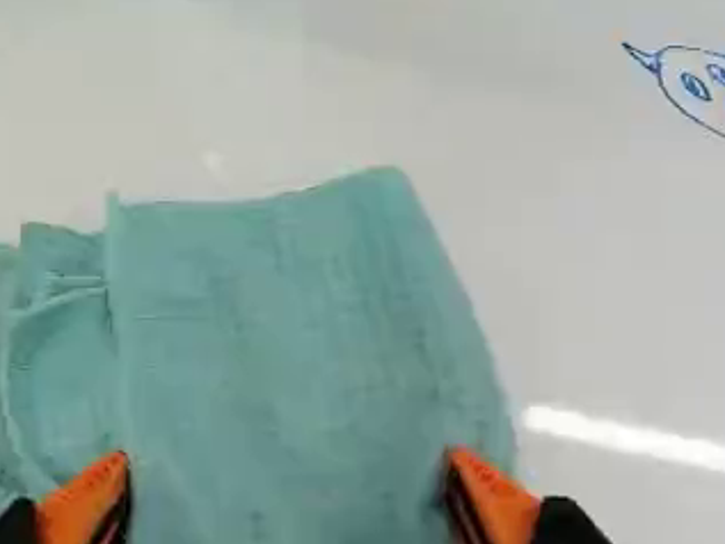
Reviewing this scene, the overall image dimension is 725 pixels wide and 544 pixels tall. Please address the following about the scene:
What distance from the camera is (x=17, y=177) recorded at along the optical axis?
255 millimetres

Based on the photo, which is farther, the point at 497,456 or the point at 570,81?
the point at 570,81

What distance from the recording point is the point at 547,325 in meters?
0.24

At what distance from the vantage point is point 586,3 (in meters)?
0.38

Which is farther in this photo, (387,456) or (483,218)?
(483,218)

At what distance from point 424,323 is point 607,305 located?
0.290 ft

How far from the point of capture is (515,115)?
313mm

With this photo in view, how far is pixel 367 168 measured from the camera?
282 mm

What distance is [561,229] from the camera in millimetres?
272

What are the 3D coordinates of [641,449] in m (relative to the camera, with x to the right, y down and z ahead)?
(0.105, 0.068, 0.213)

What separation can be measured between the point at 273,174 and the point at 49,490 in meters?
0.17

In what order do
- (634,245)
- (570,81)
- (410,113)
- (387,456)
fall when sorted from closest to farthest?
(387,456) < (634,245) < (410,113) < (570,81)

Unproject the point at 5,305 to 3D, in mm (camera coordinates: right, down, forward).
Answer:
(-135, 12, 192)

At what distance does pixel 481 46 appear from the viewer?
34.2cm

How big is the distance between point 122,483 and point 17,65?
10.13 inches

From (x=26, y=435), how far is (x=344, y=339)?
11.6 centimetres

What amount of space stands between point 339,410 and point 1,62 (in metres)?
0.28

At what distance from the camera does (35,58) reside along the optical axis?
0.30 metres

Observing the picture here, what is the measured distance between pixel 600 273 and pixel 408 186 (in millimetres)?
93

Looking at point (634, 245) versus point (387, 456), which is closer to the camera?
point (387, 456)

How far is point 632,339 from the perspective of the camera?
24.2 centimetres

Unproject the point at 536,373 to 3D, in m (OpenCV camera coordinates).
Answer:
(0.069, 0.042, 0.227)

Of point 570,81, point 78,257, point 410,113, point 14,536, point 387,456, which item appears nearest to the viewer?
point 14,536
